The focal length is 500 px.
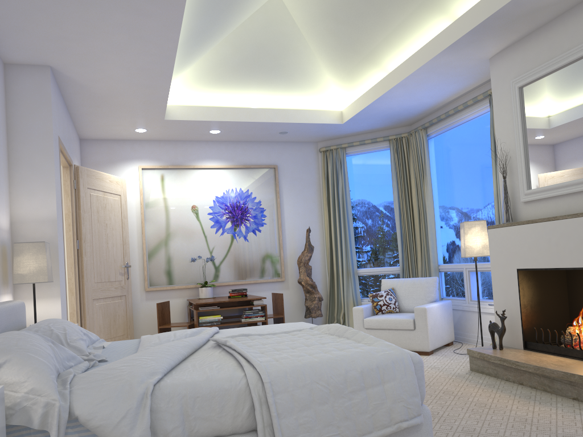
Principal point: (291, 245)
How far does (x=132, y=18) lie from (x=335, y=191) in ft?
12.0

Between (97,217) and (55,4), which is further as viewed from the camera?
(97,217)

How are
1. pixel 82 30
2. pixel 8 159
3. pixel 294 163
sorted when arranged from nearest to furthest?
1. pixel 82 30
2. pixel 8 159
3. pixel 294 163

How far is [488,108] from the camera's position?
4.77 m

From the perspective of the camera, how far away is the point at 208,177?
6121 millimetres

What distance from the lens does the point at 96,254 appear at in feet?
16.6

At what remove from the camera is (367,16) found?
432cm

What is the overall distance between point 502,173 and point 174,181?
3653 millimetres

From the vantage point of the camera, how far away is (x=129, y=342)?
125 inches

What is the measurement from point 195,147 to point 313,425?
4.74 meters

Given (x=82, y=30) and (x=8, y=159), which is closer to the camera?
(x=82, y=30)

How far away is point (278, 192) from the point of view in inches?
250

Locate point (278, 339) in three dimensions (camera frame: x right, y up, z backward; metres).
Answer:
(-0.06, -0.47, -2.50)

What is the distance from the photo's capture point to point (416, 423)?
204 cm

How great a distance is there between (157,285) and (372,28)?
359cm

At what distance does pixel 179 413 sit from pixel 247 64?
413cm

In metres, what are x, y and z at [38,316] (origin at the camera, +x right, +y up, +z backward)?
(-1.80, -0.51, -3.60)

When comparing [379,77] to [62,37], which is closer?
[62,37]

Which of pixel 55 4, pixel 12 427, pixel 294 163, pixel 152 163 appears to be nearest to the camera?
pixel 12 427

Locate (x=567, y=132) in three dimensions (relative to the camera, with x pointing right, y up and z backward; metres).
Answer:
(1.87, 0.77, -3.42)

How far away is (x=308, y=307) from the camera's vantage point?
6110mm

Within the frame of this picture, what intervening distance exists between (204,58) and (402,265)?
10.5 ft

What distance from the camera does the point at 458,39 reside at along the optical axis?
12.2 feet
